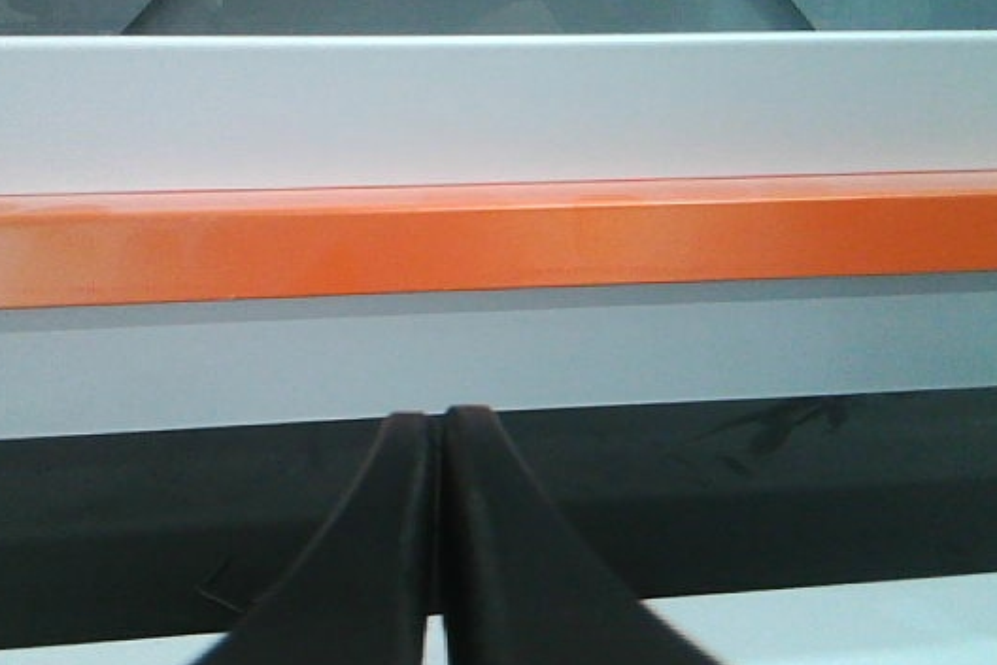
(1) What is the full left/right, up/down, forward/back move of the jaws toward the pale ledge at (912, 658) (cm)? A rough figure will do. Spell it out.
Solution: Right by thirteen centimetres, down by twelve centimetres and forward by eight centimetres
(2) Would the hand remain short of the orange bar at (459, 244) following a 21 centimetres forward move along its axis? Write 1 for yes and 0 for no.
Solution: 0
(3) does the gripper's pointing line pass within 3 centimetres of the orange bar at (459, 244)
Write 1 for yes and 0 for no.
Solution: 1
